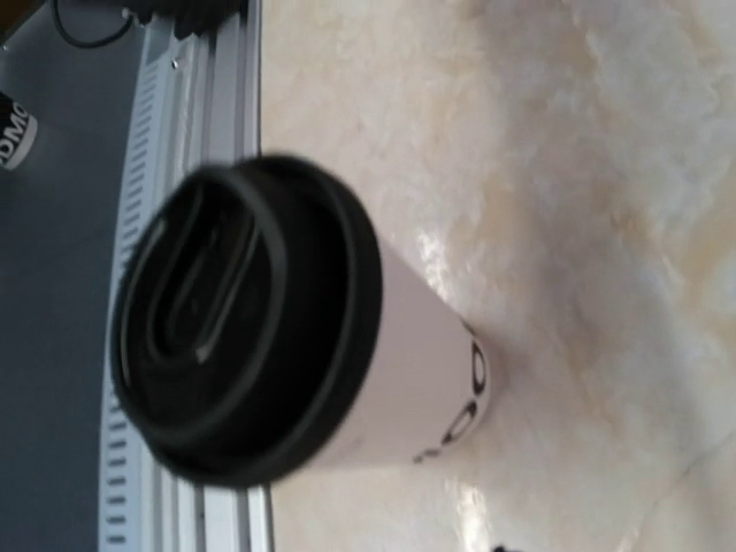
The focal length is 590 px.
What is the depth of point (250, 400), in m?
0.118
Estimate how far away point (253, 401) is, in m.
0.119
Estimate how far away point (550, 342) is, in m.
0.217
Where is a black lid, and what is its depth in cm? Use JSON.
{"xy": [246, 316], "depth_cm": 13.0}
